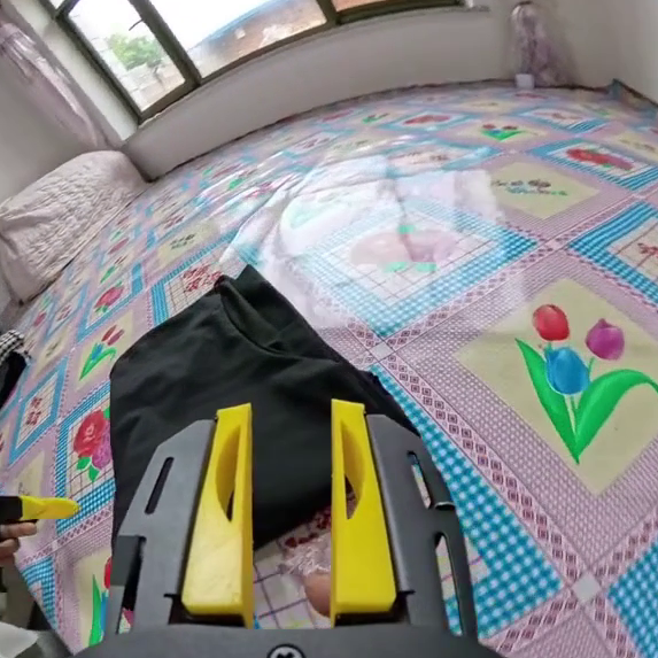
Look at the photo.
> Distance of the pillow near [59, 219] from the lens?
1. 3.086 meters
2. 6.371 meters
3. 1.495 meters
3
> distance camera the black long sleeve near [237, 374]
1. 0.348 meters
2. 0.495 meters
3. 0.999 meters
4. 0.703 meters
1
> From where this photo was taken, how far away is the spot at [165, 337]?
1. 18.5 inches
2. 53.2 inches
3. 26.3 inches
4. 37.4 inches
1
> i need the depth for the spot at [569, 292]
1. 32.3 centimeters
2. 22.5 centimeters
1
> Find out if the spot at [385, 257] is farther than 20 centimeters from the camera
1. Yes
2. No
1
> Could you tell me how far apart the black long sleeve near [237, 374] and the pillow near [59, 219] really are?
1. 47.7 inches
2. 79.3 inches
2
